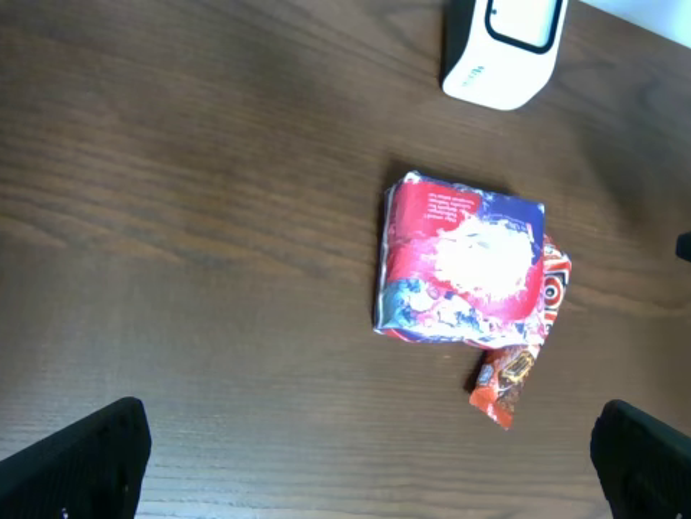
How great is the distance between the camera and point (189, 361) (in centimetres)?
33.0

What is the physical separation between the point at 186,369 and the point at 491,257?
23.4 cm

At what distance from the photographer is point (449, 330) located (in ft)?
1.098

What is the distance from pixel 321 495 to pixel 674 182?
20.09 inches

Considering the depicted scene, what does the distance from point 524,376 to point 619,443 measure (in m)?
0.325

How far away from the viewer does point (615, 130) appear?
1.643 feet

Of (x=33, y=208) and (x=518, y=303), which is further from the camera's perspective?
(x=518, y=303)

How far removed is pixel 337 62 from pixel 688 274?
1.477 ft

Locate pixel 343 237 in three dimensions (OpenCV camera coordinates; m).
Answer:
(-0.001, -0.018, 0.379)

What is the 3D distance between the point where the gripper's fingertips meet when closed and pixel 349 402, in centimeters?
27.7

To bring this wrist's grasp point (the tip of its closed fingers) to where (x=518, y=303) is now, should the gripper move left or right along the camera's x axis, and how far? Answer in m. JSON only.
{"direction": "right", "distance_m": 0.129}

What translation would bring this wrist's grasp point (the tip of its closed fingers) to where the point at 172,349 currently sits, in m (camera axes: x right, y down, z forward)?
(-0.123, 0.028, 0.232)

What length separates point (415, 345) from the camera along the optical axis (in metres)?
0.386

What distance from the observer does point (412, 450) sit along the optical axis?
0.372 metres

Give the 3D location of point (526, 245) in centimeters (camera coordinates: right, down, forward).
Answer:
(14.1, -1.1, 35.8)

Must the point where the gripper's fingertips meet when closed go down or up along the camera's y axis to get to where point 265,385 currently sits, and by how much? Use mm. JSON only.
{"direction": "down", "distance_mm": 58}

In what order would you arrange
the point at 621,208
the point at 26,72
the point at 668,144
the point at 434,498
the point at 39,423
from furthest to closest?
the point at 668,144, the point at 621,208, the point at 434,498, the point at 26,72, the point at 39,423

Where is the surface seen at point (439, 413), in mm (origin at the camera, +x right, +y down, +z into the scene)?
(79, 127, 384)

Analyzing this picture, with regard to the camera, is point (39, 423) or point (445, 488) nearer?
point (39, 423)

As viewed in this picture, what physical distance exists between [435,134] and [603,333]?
260 millimetres

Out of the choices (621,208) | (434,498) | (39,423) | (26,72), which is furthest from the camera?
(621,208)

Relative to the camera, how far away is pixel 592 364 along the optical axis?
1.455ft

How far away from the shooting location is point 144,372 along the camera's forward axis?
1.049 feet

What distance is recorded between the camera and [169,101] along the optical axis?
351 mm

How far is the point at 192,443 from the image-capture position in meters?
0.322

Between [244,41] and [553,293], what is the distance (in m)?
0.333
